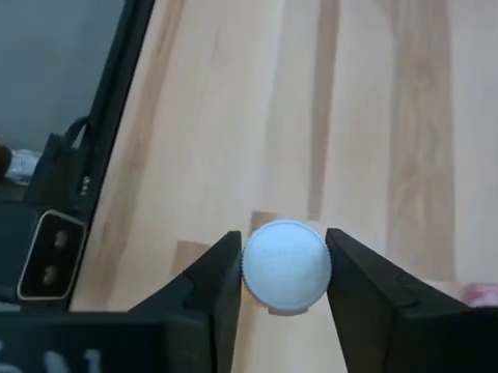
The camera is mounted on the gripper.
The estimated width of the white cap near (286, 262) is 26 mm.
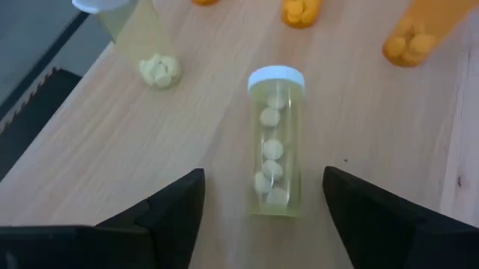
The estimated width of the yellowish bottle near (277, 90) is 22 mm.
